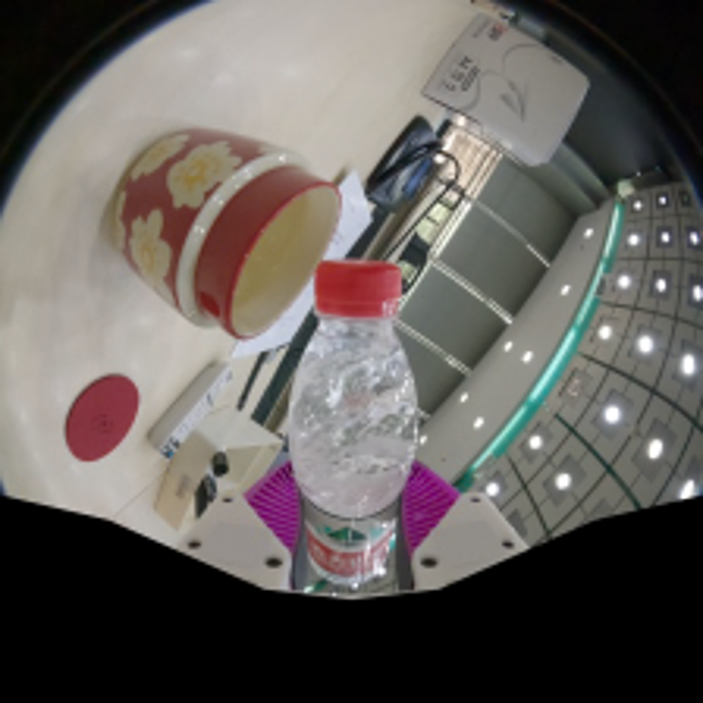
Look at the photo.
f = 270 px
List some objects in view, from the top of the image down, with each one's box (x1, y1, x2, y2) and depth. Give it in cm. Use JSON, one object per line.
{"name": "red floral ceramic pot", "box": [113, 129, 339, 339], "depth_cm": 7.3}
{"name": "white paper sheet", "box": [232, 173, 370, 358], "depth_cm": 38.5}
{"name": "white rectangular box", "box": [148, 361, 232, 458], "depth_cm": 26.5}

